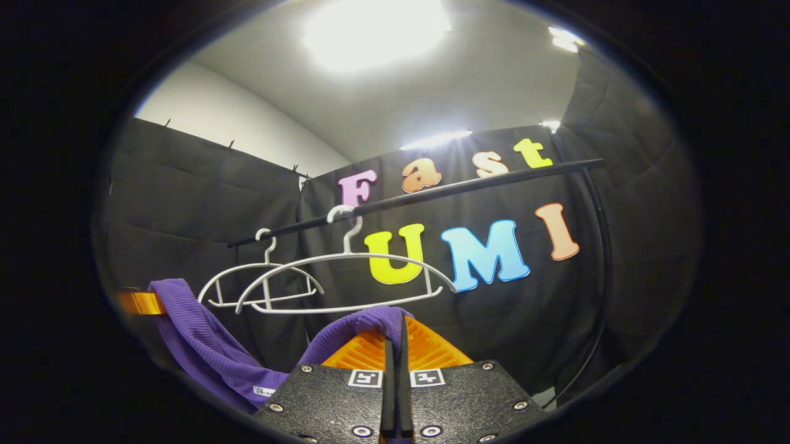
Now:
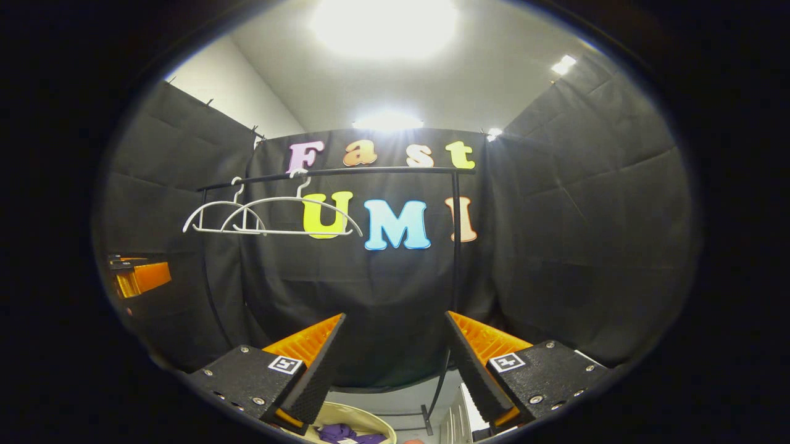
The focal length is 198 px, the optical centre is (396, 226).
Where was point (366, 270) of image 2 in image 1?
[454, 316]
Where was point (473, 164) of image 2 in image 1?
[550, 161]
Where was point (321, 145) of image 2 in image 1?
[372, 175]
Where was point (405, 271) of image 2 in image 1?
[502, 309]
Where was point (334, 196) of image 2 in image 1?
[402, 232]
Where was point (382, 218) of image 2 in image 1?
[466, 250]
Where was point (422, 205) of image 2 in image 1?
[511, 223]
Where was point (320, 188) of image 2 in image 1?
[383, 225]
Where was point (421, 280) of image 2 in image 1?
[524, 317]
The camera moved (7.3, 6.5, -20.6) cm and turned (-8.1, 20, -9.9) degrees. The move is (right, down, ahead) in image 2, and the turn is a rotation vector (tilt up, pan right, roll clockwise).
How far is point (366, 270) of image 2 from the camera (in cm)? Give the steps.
In image 1: (454, 316)
Lens distortion: too large to triangulate
Depth by eye ≈ 98.7 cm
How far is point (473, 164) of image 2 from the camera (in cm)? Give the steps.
In image 1: (550, 161)
Lens distortion: too large to triangulate
Depth by eye ≈ 120.6 cm
